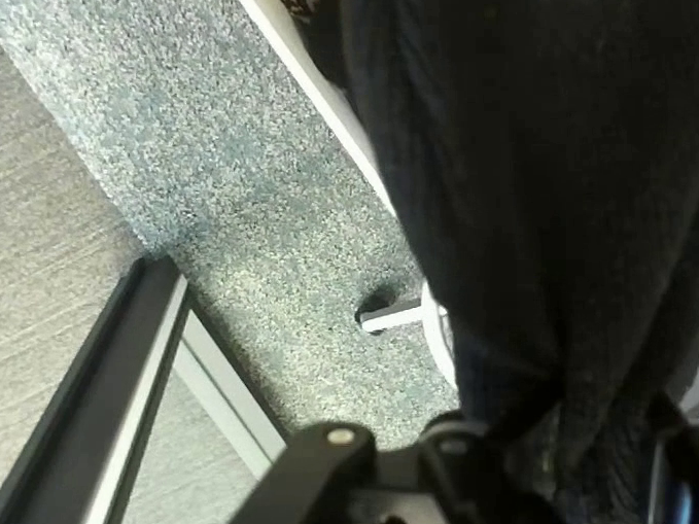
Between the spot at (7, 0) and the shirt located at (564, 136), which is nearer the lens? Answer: The shirt located at (564, 136) is closest.
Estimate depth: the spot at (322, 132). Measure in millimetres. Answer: Approximately 1316mm.
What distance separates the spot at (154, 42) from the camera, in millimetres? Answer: The camera is 1251mm from the spot at (154, 42).
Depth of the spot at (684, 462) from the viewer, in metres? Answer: That's 0.120m.
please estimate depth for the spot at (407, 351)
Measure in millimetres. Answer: That's 1471mm.
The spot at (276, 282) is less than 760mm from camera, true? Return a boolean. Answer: false
